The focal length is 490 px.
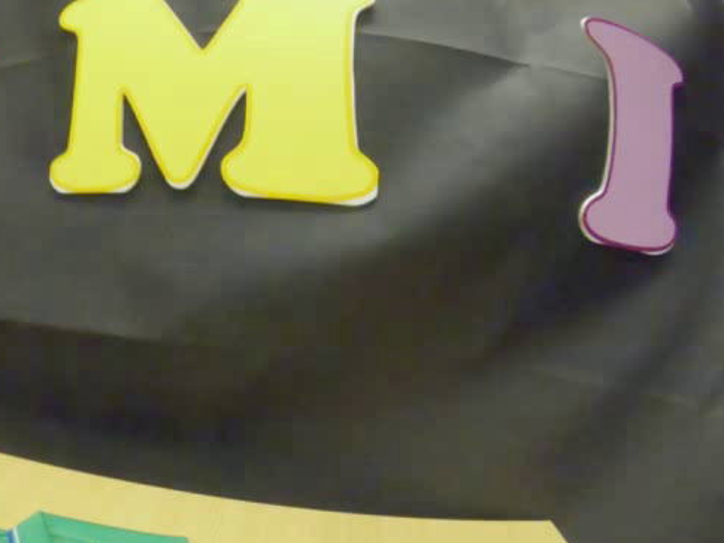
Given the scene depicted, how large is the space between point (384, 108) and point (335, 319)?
24.9 centimetres

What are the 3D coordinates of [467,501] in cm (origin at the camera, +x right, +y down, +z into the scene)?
(15.3, 29.8, 51.6)

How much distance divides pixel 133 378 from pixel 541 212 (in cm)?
48.7

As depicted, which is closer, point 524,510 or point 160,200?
point 160,200

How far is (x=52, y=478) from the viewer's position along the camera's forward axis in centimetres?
39.1

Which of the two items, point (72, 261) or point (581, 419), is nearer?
point (72, 261)

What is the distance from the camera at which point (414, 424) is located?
0.500 metres

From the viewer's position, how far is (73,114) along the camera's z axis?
445mm

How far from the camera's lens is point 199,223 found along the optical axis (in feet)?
1.510

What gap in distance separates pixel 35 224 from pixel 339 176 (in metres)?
0.338

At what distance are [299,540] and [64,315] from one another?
379 millimetres

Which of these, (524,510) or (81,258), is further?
(524,510)

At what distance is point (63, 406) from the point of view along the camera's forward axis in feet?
1.523

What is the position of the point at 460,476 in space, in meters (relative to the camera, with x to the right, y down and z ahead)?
(0.134, 0.257, 0.511)

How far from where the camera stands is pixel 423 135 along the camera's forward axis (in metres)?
0.460

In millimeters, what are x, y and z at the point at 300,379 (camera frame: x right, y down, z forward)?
(-63, 128, 485)

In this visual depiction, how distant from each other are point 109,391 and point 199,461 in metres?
0.145

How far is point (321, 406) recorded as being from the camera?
0.492 m

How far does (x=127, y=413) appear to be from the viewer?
47.5cm

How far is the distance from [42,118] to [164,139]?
163 mm

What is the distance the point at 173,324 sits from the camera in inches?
18.25
